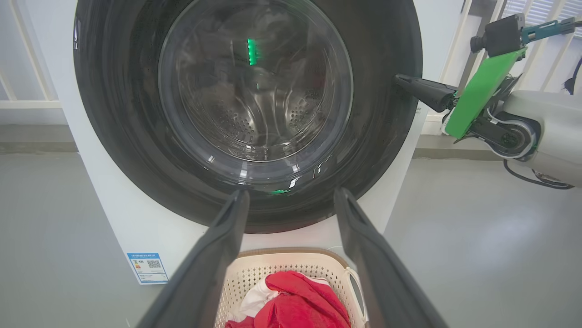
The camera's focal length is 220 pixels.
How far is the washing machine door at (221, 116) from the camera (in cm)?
33.0
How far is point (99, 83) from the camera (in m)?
0.285
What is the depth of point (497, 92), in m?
0.217
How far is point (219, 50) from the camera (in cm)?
34.0
